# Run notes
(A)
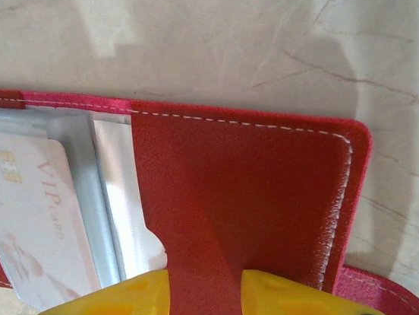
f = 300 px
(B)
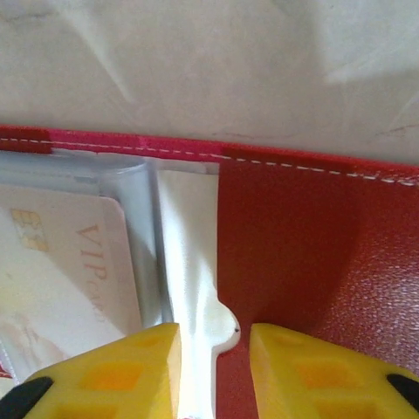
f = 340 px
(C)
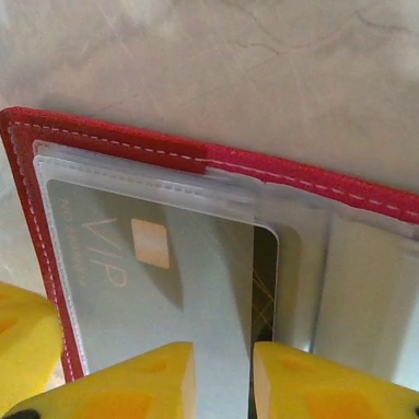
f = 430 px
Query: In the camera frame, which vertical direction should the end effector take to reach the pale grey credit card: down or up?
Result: up
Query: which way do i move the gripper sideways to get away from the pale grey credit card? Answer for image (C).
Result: right
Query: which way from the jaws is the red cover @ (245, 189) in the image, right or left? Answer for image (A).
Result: right
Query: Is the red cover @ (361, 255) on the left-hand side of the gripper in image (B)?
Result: Nope.
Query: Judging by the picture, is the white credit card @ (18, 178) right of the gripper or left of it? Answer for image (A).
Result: left
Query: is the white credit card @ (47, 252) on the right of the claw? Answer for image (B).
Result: Nope.
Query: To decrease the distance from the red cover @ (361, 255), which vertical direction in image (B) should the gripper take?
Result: up
